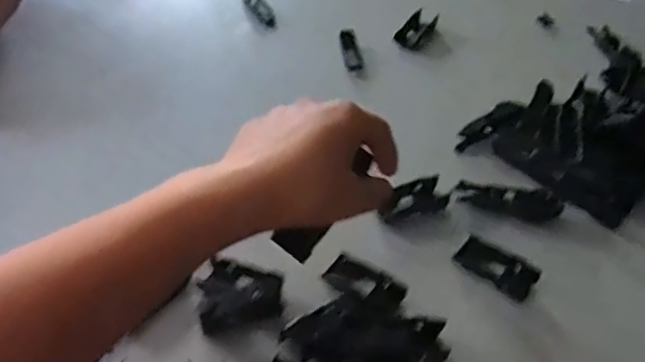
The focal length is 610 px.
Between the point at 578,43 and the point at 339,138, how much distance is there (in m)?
0.387

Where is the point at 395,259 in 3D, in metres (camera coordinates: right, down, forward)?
(0.049, 0.052, 0.404)

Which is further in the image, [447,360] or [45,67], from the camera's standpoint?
[45,67]

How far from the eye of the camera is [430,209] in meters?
0.439

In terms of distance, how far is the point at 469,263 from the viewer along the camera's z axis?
0.404 meters

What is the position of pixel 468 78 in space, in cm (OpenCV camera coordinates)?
(13.5, -9.4, 56.0)

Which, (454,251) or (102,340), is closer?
(102,340)

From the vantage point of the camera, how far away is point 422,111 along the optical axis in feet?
1.747

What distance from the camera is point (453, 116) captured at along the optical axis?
0.525 metres

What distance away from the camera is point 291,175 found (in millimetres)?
284

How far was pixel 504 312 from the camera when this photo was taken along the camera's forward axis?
1.253 feet

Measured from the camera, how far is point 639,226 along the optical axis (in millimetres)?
426

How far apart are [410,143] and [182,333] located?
233 millimetres

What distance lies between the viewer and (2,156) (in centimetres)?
47.9

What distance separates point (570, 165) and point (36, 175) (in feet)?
1.382

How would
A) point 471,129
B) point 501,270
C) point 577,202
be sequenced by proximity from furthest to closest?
1. point 471,129
2. point 577,202
3. point 501,270

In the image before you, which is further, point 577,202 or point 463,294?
point 577,202

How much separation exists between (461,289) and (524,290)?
40mm

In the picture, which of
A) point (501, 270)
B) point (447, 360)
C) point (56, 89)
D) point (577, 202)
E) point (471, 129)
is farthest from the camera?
point (56, 89)

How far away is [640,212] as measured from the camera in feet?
1.423

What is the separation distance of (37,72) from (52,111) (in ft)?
0.131

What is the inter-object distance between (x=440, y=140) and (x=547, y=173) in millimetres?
87

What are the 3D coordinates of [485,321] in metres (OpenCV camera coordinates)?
(0.101, 0.088, 0.377)
